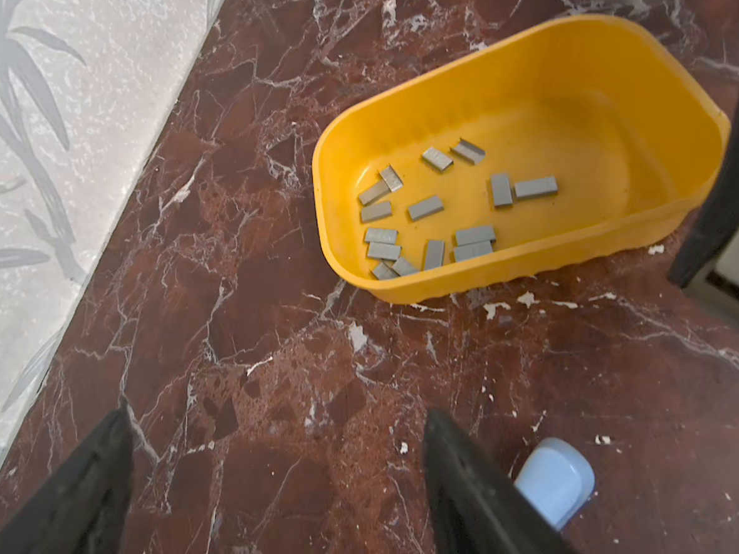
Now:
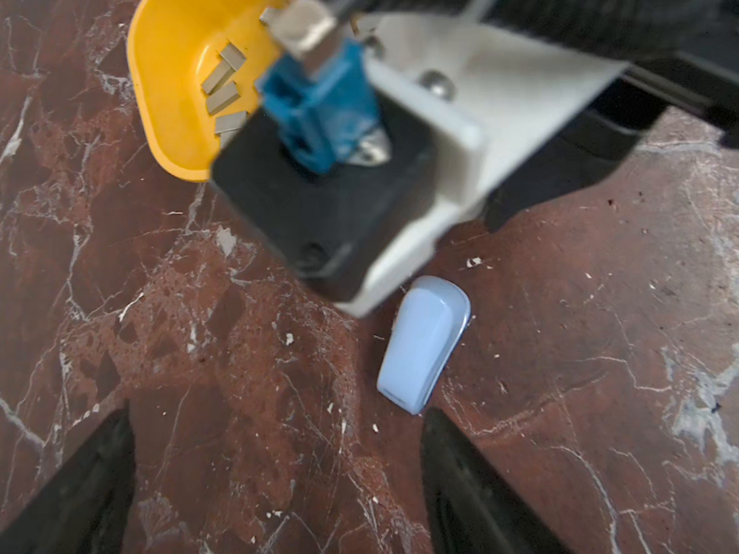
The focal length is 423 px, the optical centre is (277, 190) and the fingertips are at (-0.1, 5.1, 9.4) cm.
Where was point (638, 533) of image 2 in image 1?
out of view
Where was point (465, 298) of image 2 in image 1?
[591, 472]
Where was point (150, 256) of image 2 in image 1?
[285, 327]
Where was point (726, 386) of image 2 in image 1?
out of view
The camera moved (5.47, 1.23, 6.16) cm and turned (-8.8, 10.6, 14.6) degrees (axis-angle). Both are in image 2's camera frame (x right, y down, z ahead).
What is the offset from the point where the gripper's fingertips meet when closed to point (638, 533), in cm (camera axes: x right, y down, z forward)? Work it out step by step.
Match in image 1: out of view, so can't triangulate
Depth ≈ 17.1 cm
Right of the camera ≈ 14.7 cm
Down from the camera ≈ 13.0 cm
From the fingertips = (right, down, depth) - fingertips = (14.7, 13.0, 17.1) - (-0.1, 5.1, 9.4) = (14.8, 7.9, 7.7) cm
Between the fingers? no
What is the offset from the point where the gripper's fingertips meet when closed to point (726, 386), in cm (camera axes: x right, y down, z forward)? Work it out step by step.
Match in image 1: out of view, so can't triangulate
Depth ≈ 17.1 cm
Right of the camera ≈ 18.2 cm
Down from the camera ≈ 7.4 cm
From the fingertips = (right, down, depth) - fingertips = (18.2, 7.4, 17.1) - (-0.1, 5.1, 9.4) = (18.3, 2.3, 7.7) cm
Between the fingers? no
